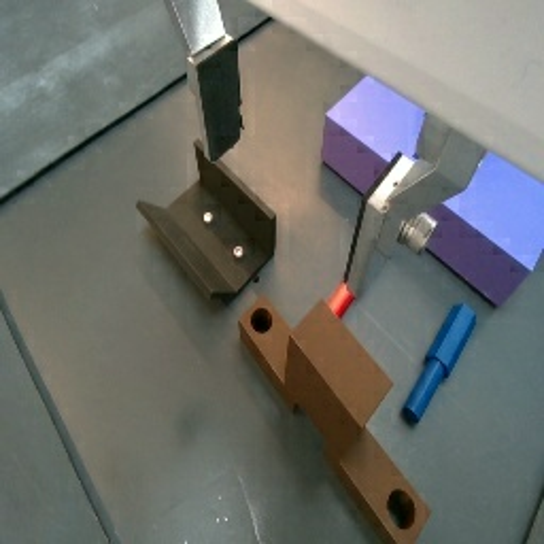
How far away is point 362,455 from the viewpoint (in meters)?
0.246

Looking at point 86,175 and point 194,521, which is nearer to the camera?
point 194,521

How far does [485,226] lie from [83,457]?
1.267 ft

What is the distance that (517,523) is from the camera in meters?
0.253

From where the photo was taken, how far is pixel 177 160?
42.1cm

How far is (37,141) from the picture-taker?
40.5cm

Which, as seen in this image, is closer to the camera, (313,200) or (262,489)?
(262,489)

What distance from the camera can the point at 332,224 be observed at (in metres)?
0.376

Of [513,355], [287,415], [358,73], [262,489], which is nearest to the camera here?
[262,489]

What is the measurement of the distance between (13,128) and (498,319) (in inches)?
22.09

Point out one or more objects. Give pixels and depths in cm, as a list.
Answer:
- fixture [209,230]: 36.6 cm

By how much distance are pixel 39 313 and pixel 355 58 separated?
14.20 inches

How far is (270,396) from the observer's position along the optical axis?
29.5 cm

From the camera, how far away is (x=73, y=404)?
292 mm

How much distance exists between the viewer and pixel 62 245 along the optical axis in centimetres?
36.5

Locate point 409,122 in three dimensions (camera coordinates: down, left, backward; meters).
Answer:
(-0.126, -0.161, -0.370)

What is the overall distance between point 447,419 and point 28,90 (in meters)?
0.530

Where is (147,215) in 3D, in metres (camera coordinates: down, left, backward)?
(-0.043, 0.120, -0.336)
